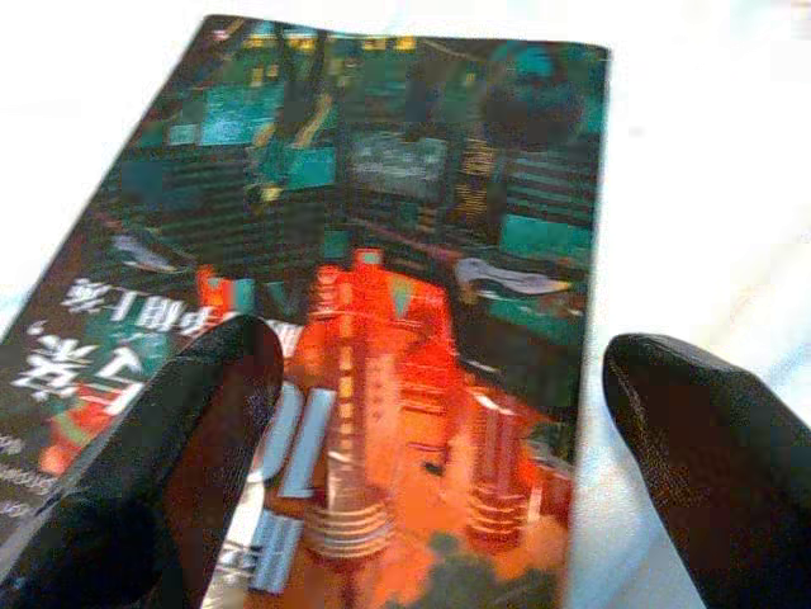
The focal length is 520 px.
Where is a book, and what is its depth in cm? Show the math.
Pixel: (382, 196)
Edges: (31, 297), (582, 340)
Size in pixels = √((582 − 31)² + (340 − 297)²) = 553 px
True size ≈ 14.1 cm
Distance from the camera = focal length × true size ÷ size in pixels = 520 × 14.1 ÷ 553 = 13.3 cm
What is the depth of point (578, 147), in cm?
14.5
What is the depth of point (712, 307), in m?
0.120
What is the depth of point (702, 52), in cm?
16.0
